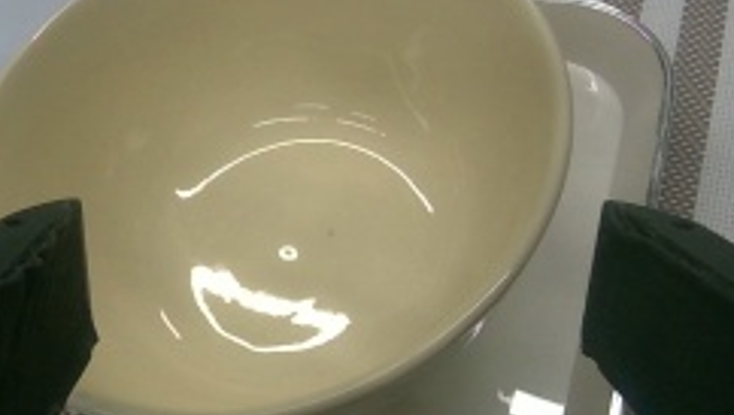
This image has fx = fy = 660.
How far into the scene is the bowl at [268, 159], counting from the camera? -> It's roughly 0.183 meters from the lens.
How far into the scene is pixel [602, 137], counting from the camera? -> It's roughly 0.191 meters from the lens.
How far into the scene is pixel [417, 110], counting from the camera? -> It's roughly 0.176 meters from the lens.
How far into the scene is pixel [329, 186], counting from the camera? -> It's roughly 0.178 meters from the lens.
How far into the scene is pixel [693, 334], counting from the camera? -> It's roughly 0.078 meters from the lens.
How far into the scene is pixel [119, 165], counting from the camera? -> It's roughly 0.163 meters from the lens.
